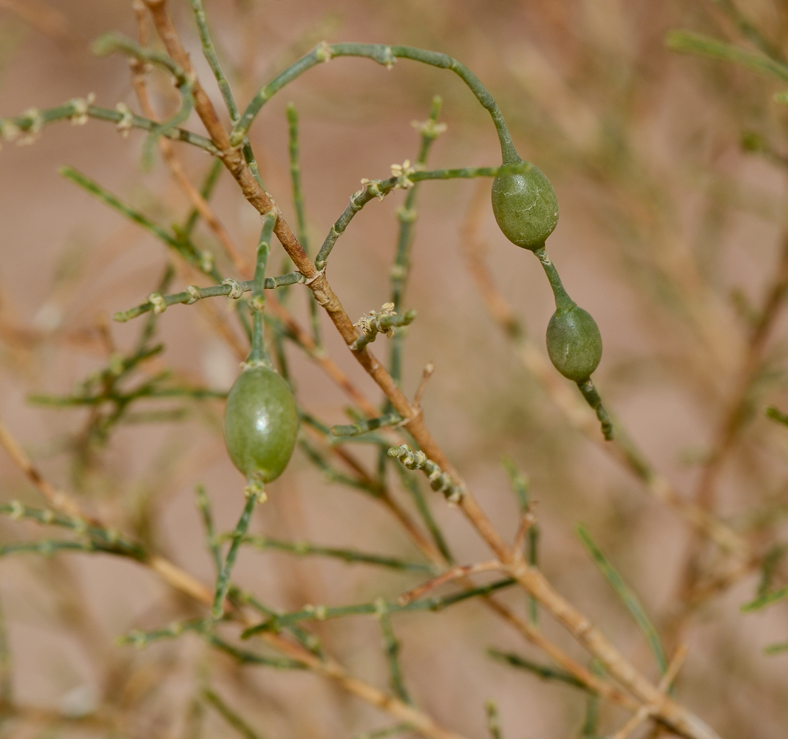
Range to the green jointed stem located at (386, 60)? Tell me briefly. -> Roughly 12.8 centimetres from the viewpoint.
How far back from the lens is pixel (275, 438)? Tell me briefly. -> Approximately 12.0 centimetres.
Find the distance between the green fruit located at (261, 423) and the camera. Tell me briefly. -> About 12.0 centimetres.
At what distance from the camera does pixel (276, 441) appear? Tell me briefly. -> Close to 12.0 centimetres.
